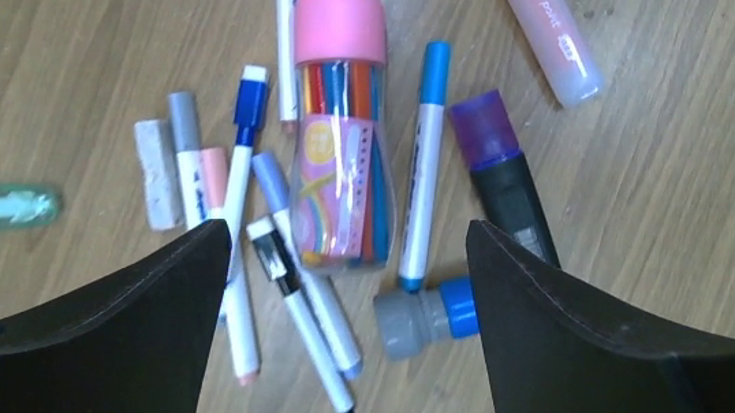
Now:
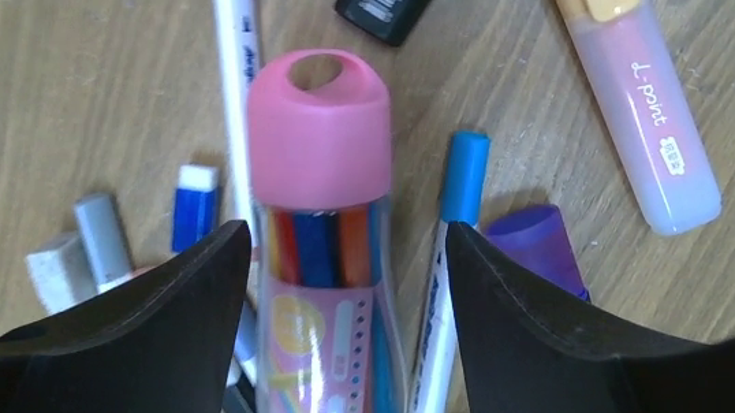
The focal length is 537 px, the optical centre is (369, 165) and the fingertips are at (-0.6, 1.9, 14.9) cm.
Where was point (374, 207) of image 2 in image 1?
[374, 69]
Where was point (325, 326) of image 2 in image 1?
[341, 141]
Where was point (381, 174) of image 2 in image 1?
[379, 46]
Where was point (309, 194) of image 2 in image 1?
[333, 48]
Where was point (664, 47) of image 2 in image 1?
out of view
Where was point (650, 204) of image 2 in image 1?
[558, 84]
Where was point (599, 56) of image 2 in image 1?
out of view
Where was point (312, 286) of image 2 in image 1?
[332, 114]
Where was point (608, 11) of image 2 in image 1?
out of view
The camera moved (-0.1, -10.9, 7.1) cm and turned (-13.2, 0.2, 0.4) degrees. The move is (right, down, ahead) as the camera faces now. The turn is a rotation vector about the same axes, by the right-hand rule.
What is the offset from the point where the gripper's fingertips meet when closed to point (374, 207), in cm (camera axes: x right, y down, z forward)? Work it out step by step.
Match in image 1: (374, 69)
Lens distortion: small
Without the rotation = (374, 69) rotated by (13.2, -0.2, -0.4) degrees = (371, -67)
Disparity in y = -67 - 207 = -274 px
Pixels from centre = -67 - 165 = -232 px
Depth = (focal length * move down - pixels from centre * move ahead) / disparity = (537 * (-10.9) - (-232) * 7.1) / (-274) = (-5853.3 - (-1647.2)) / (-274) = -4206.1 / (-274) = 15.4 cm
Right of the camera = (x - centre x) * depth / focal length = (374 - 369) * 15.4 / 537 = 0.1 cm
Down from the camera = (y - centre y) * depth / focal length = (207 - 165) * 15.4 / 537 = 1.2 cm
Offset = (right, down, depth) - fingertips = (0.1, 1.2, 15.4) - (-0.6, 1.9, 14.9) = (0.7, -0.7, 0.5) cm
Would the fingertips close on that exact spot? maybe
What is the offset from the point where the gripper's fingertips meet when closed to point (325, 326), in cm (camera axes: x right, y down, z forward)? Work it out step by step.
Match in image 1: (341, 141)
Lens distortion: small
Without the rotation = (341, 141) rotated by (13.2, -0.2, -0.4) degrees = (337, 14)
Disparity in y = 14 - 326 = -312 px
Pixels from centre = 14 - 165 = -151 px
Depth = (focal length * move down - pixels from centre * move ahead) / disparity = (537 * (-10.9) - (-151) * 7.1) / (-312) = (-5853.3 - (-1072.1)) / (-312) = -4781.2 / (-312) = 15.3 cm
Right of the camera = (x - centre x) * depth / focal length = (325 - 369) * 15.3 / 537 = -1.3 cm
Down from the camera = (y - centre y) * depth / focal length = (326 - 165) * 15.3 / 537 = 4.6 cm
Offset = (right, down, depth) - fingertips = (-1.3, 4.6, 15.3) - (-0.6, 1.9, 14.9) = (-0.7, 2.7, 0.4) cm
Would the fingertips close on that exact spot? no
